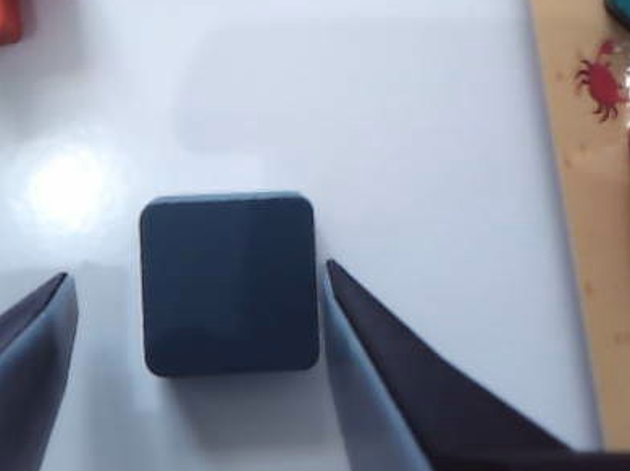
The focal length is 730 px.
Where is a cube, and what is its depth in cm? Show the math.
Pixel: (228, 283)
Endpoints: (227, 194), (233, 374)
Size in pixels = √((233 - 227)² + (374 - 194)²) = 180 px
True size ≈ 3.6 cm
Distance = focal length · true size / size in pixels = 730 · 3.6 / 180 = 14.6 cm
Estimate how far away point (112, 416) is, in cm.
15.9
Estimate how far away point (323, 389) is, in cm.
15.8
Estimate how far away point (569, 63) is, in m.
0.146
